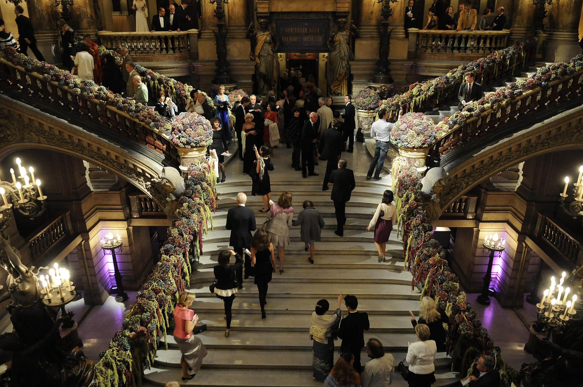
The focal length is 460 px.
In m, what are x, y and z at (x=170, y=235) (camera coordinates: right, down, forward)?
(-2.23, 0.78, 8.48)

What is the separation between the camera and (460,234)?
15.4 m

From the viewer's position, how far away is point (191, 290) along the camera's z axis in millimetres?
8578

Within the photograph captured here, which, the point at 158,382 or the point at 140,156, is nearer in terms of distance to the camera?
the point at 158,382

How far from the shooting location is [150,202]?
14039mm

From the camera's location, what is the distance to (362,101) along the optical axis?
13570mm

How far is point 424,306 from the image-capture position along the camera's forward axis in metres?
6.36

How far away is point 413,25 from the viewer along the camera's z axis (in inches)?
639

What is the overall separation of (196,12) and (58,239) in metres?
10.8

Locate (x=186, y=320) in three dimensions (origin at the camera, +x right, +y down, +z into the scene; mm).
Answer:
(-1477, 1784, 6453)

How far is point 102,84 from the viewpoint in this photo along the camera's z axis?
12656 mm

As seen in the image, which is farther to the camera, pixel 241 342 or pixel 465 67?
pixel 465 67

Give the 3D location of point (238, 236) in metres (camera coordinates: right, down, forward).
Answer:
(-0.92, 0.75, 7.97)

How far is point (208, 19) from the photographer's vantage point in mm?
15828

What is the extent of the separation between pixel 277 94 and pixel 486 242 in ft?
29.6

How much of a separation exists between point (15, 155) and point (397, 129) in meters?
10.1

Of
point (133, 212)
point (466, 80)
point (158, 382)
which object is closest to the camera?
point (158, 382)

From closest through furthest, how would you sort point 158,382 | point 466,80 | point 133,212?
point 158,382 → point 466,80 → point 133,212

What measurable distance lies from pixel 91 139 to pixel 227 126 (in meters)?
3.60

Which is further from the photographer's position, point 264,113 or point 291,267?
point 264,113

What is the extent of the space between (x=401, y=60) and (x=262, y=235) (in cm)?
1106

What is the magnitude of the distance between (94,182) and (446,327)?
1178cm

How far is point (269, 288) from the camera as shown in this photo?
28.0ft
